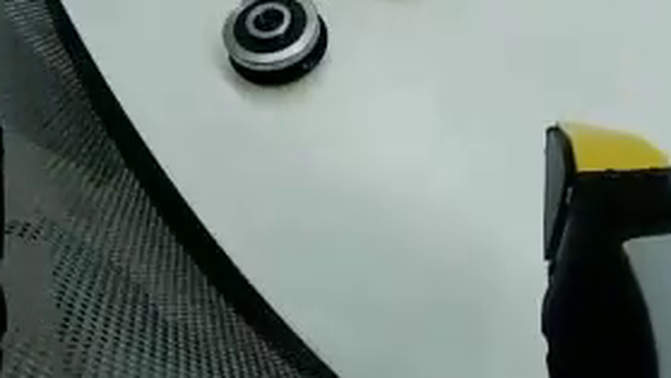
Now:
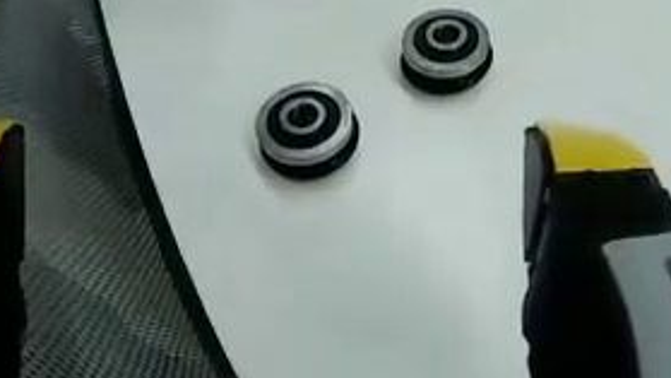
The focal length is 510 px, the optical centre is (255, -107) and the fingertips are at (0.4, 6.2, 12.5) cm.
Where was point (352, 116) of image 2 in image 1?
[317, 17]
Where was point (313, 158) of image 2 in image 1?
[284, 61]
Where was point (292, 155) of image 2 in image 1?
[262, 60]
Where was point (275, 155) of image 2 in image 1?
[245, 62]
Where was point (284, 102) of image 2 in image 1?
[249, 9]
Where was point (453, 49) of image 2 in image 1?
out of view
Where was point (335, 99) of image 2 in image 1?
[299, 2]
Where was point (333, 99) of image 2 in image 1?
[297, 2]
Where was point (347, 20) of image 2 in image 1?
out of view
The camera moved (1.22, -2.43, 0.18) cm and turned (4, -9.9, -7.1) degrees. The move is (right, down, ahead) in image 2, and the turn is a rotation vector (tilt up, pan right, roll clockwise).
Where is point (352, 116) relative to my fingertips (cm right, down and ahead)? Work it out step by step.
In image 1: (317, 17)
Lens distortion: too large to triangulate
Depth ≈ 19.6 cm
Right of the camera ≈ 4.0 cm
Down from the camera ≈ 9.3 cm
Offset = (right, down, depth) − fingertips = (4.0, 9.3, 19.6) − (0.4, 6.2, 12.5) = (3.6, 3.1, 7.1) cm
Is that point where the fingertips would close? no
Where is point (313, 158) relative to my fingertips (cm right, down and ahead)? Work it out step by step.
In image 1: (284, 61)
Lens distortion: too large to triangulate
Depth ≈ 18.4 cm
Right of the camera ≈ 2.3 cm
Down from the camera ≈ 10.6 cm
Offset = (right, down, depth) − fingertips = (2.3, 10.6, 18.4) − (0.4, 6.2, 12.5) = (1.9, 4.4, 5.9) cm
Is that point where the fingertips would close? no
